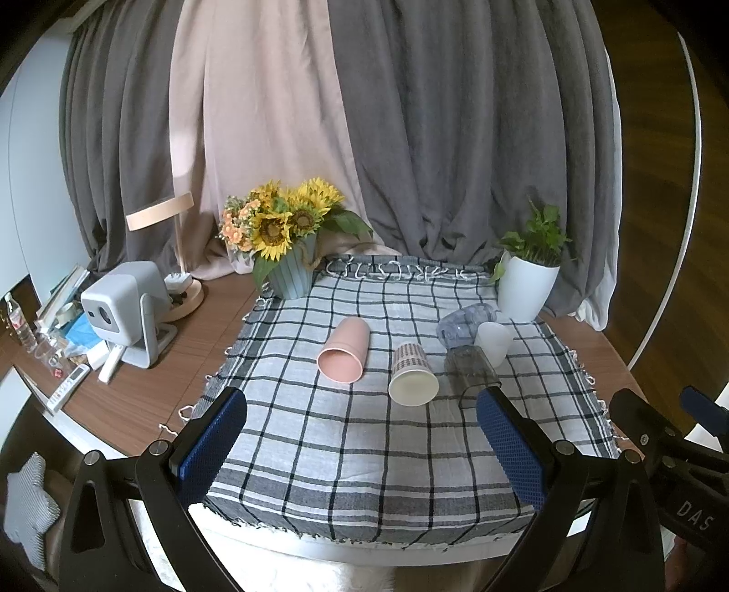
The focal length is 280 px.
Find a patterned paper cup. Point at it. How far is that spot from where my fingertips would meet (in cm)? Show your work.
Where the fingertips would meet: pixel (360, 381), depth ~ 13.1 cm
Patterned paper cup: pixel (413, 376), depth ~ 39.3 cm
Forward = object depth - fingertip depth = 39.3 - 13.1 = 26.2 cm
Right of the fingertips ~ 7.5 cm
Down from the fingertips ~ 6.3 cm
Straight-line distance = sqrt(forward**2 + right**2 + down**2) = sqrt(26.2**2 + 7.5**2 + 6.3**2) = 28.0 cm
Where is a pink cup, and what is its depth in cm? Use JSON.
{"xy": [344, 349], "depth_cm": 41.5}
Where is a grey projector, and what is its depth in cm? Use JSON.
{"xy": [121, 305], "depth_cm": 36.5}
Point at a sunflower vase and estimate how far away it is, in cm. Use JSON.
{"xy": [292, 269], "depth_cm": 61.1}
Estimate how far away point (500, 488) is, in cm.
28.0
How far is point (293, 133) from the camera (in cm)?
56.7
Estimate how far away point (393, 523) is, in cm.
25.9
